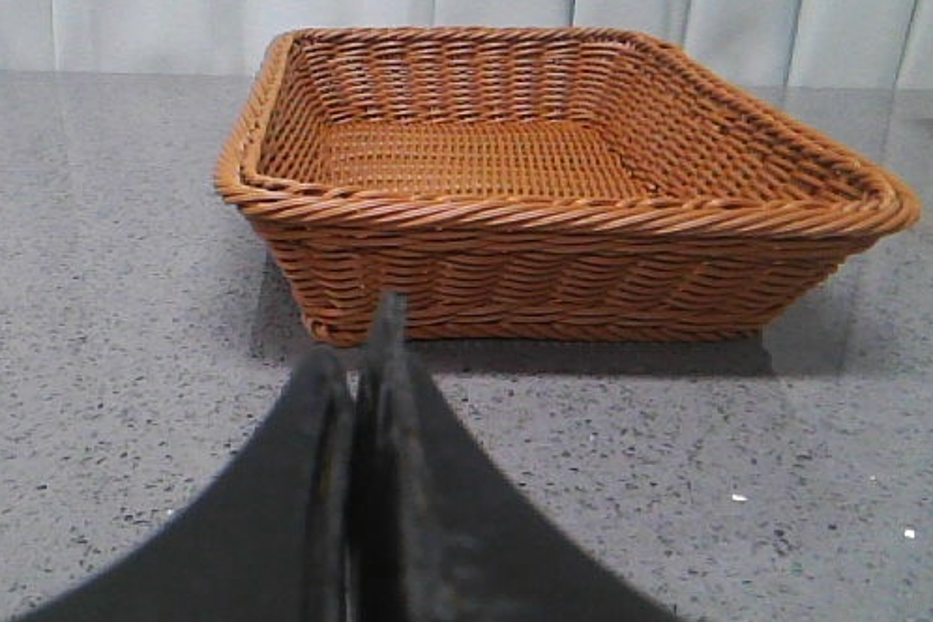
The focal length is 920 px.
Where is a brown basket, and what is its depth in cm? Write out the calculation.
Position in the image: (555, 251)
Edges: (216, 188), (898, 179)
Size in pixels = √((898 - 216)² + (188 - 179)²) = 682 px
Real size ≈ 23.8 cm
Depth = focal length · real size / size in pixels = 920 · 23.8 / 682 = 32.1 cm
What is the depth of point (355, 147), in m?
0.55
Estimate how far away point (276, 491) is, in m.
0.08
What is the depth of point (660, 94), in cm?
52.0
